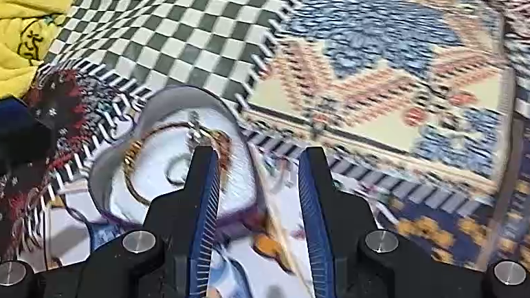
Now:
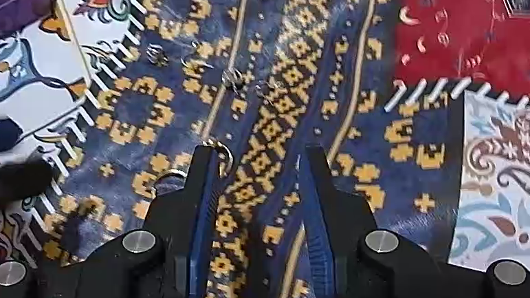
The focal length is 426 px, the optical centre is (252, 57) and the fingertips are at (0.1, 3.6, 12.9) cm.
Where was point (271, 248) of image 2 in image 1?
out of view
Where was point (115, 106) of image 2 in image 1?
out of view
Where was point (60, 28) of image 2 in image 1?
[279, 253]
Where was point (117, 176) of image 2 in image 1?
out of view
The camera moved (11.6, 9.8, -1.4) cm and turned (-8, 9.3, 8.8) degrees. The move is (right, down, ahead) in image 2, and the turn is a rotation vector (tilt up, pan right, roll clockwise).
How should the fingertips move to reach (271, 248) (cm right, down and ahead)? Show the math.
Match in image 1: out of view, so can't triangulate
Estimated depth ≈ 14.3 cm
Right of the camera ≈ 0.7 cm
Down from the camera ≈ 6.9 cm
Offset = (right, down, depth) − fingertips = (0.7, 6.9, 14.3) − (0.1, 3.6, 12.9) = (0.6, 3.3, 1.4) cm
Would closing now pinch that exact spot? no
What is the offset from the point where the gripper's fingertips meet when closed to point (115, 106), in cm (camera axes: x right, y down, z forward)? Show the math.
Match in image 1: out of view, so can't triangulate
Estimated depth ≈ 21.6 cm
Right of the camera ≈ -7.2 cm
Down from the camera ≈ 2.6 cm
Offset = (right, down, depth) − fingertips = (-7.2, 2.6, 21.6) − (0.1, 3.6, 12.9) = (-7.3, -1.0, 8.7) cm
Would closing now pinch that exact spot? no
